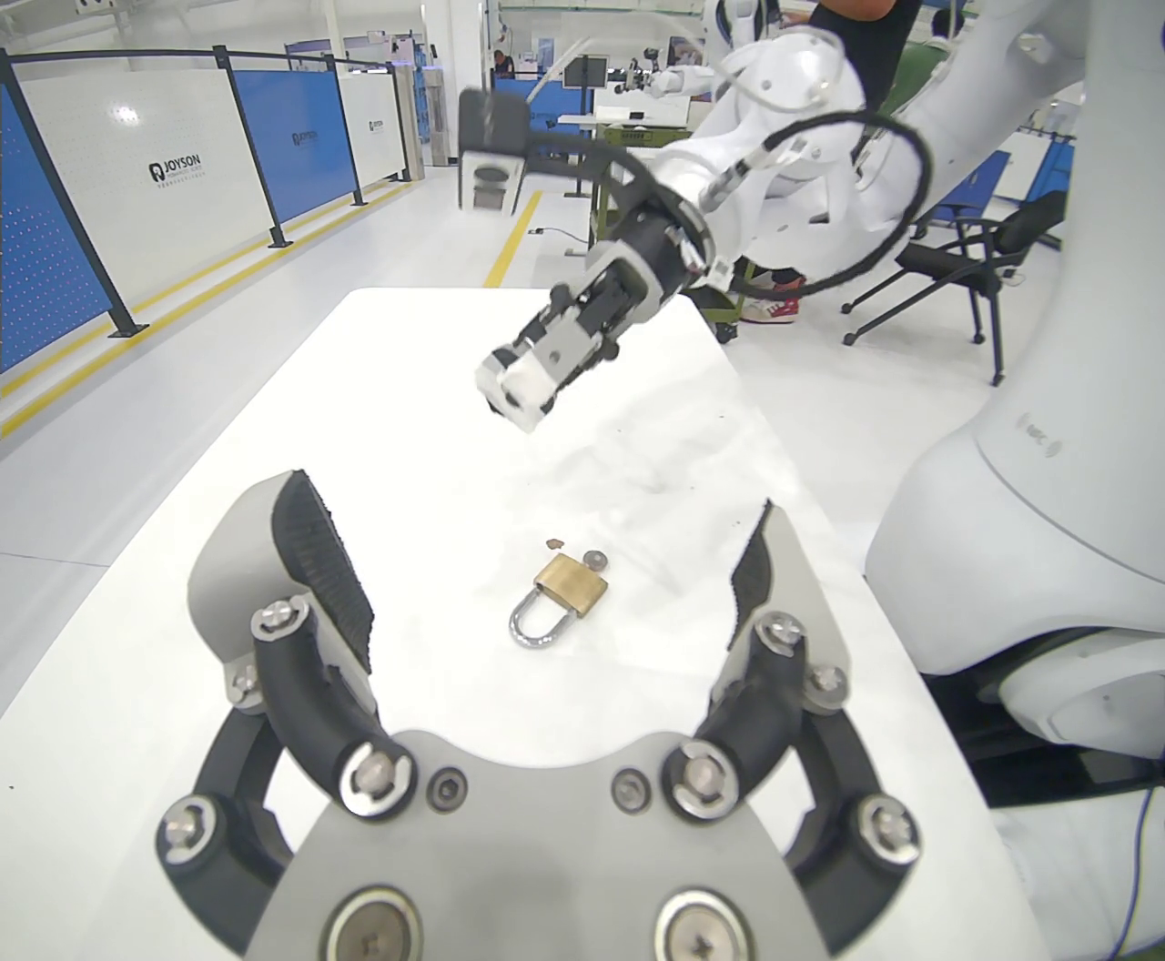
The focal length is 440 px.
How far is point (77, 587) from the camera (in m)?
1.02
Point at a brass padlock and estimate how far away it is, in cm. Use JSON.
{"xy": [576, 585], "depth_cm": 31.3}
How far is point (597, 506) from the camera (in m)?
0.39
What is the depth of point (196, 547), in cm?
33.7
